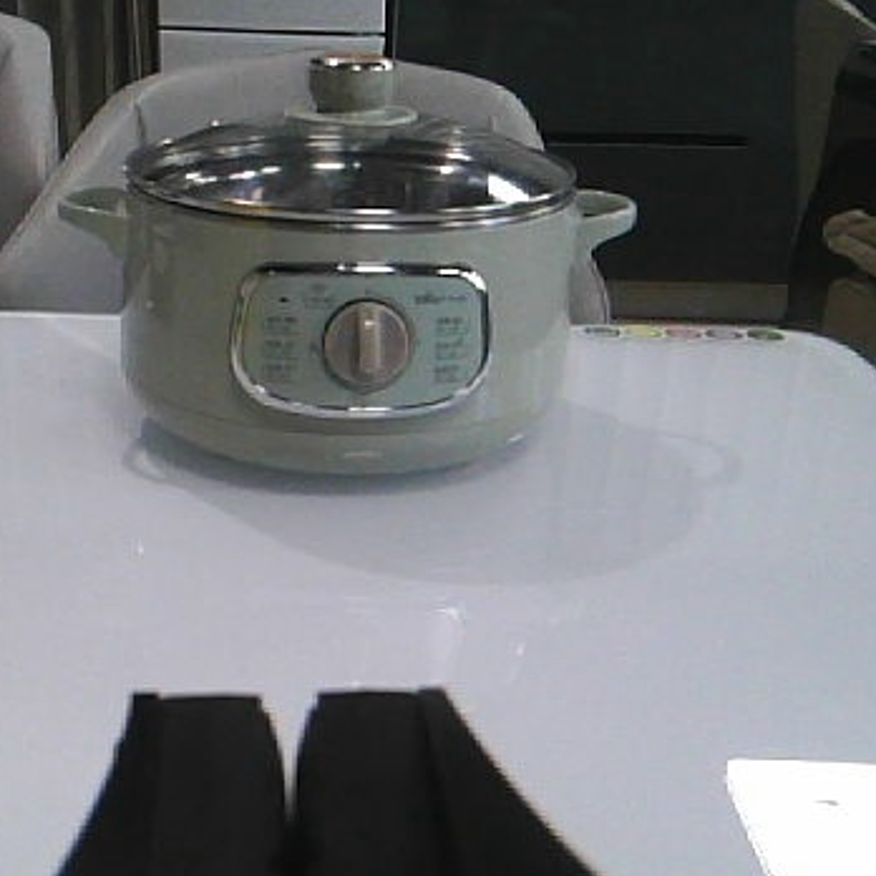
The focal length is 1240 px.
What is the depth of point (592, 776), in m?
0.42
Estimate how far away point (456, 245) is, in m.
0.57
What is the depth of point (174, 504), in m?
0.61
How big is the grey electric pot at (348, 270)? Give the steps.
Actual size ~ 25.4 cm
Opposite edges: (129, 159), (546, 399)
Size in the image = sqrt((546 - 129)**2 + (399 - 159)**2) = 481 px
